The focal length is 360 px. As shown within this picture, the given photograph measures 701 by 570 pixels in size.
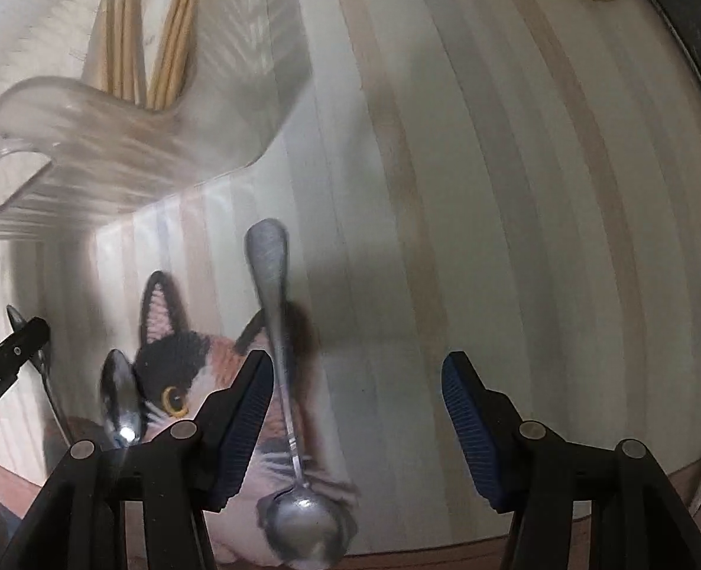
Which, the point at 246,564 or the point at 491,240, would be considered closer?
the point at 491,240

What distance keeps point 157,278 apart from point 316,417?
101 mm

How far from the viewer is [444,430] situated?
0.14 m

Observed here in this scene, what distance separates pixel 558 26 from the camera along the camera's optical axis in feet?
0.40

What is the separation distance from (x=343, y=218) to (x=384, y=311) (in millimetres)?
40

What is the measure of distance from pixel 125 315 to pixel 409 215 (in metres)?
0.15

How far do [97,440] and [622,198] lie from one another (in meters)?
0.31

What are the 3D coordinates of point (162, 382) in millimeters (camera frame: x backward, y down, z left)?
(-163, 50, 94)

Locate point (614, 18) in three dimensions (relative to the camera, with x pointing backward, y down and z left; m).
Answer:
(-0.113, -0.137, -0.138)

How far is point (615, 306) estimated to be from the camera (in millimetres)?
121

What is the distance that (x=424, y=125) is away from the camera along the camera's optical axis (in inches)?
5.36

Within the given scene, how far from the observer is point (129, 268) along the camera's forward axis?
0.17m

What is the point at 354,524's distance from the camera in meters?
0.14

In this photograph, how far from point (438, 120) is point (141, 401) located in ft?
0.65

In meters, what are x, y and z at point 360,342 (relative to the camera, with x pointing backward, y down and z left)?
(-0.142, 0.022, -0.004)

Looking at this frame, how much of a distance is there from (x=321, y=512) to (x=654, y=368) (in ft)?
0.54

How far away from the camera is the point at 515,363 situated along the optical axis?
0.13 metres

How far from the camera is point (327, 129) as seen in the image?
0.14 meters

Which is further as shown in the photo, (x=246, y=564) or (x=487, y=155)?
(x=246, y=564)

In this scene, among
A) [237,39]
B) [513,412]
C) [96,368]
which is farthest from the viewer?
[96,368]

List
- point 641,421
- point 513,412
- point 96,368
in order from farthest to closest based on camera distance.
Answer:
point 96,368 > point 641,421 > point 513,412

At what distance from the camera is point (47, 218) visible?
0.420 ft
